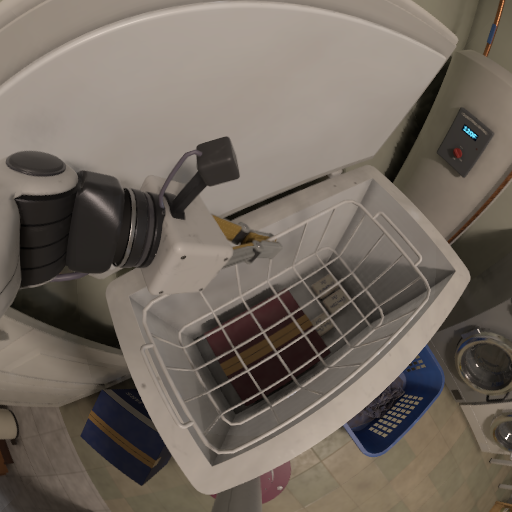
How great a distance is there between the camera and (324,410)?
0.349m

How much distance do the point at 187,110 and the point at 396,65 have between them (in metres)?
0.355

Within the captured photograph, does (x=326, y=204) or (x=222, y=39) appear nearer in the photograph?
(x=222, y=39)

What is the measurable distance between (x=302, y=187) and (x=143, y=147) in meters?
0.722

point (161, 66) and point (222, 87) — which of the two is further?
point (222, 87)

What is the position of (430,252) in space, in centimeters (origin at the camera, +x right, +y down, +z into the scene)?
(53.8, -1.1, 56.4)

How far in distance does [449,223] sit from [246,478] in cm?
121.6

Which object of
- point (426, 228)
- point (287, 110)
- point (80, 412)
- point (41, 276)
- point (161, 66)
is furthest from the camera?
point (80, 412)

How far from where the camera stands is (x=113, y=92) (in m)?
0.131

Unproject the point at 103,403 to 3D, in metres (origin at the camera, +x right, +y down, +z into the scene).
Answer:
(-0.645, 0.624, 0.675)

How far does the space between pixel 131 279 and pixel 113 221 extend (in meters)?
0.408

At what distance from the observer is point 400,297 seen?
767mm

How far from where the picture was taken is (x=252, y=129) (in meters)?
0.276

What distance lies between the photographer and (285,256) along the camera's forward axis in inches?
30.46

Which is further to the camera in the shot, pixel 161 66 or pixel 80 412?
pixel 80 412

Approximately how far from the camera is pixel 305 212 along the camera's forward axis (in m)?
0.599

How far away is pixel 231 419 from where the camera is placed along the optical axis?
698 millimetres

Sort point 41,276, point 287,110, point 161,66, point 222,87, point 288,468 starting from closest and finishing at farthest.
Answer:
1. point 41,276
2. point 161,66
3. point 222,87
4. point 287,110
5. point 288,468

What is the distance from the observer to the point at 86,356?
552 millimetres

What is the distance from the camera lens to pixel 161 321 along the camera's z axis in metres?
0.626

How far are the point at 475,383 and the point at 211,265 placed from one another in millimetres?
1485

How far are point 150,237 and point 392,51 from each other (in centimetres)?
41.7

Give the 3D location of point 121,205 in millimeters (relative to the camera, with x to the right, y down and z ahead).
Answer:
(-87, -33, 128)
